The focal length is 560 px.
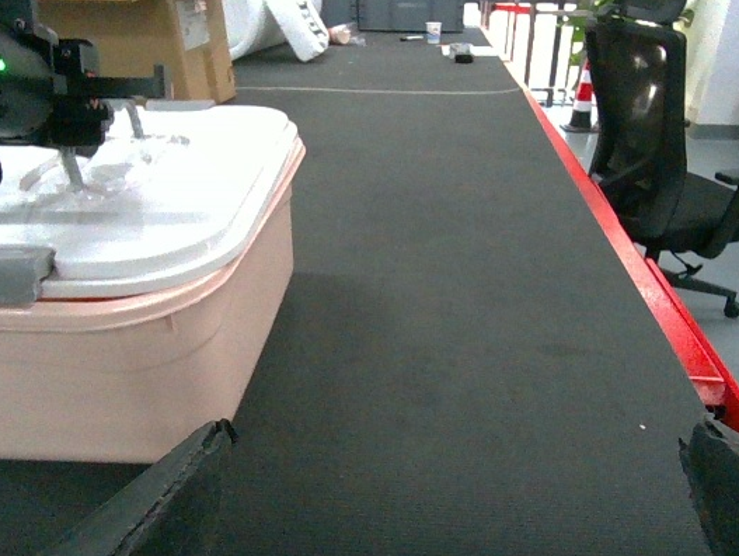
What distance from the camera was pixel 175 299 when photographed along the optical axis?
28.9cm

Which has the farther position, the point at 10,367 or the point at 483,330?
the point at 483,330

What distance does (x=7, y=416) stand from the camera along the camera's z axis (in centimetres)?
34.5

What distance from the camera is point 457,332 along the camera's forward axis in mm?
516

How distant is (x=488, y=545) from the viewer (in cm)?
33.1

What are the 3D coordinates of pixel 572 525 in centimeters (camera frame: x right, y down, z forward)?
(12.6, 15.5, 33.5)

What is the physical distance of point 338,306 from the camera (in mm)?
559

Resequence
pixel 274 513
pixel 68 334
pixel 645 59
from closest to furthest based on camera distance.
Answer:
pixel 68 334 < pixel 274 513 < pixel 645 59

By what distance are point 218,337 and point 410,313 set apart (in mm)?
239

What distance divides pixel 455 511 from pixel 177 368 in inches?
7.53

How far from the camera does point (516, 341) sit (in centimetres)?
49.9

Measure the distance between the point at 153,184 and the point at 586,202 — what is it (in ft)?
2.045

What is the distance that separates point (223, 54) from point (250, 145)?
105.2 centimetres

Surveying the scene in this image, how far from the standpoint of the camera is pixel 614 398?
16.74 inches

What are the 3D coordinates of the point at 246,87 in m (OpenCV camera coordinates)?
(-0.333, -0.513, 1.576)

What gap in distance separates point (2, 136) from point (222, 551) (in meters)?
0.267

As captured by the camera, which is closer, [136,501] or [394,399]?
[136,501]

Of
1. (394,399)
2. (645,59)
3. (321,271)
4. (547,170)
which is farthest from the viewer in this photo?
(645,59)

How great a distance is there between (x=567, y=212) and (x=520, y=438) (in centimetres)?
46.1

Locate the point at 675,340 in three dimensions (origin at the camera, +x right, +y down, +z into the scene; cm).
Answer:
(27.7, 5.6, 49.1)

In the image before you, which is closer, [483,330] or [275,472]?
[275,472]

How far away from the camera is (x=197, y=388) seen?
344mm

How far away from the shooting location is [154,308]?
0.284 metres
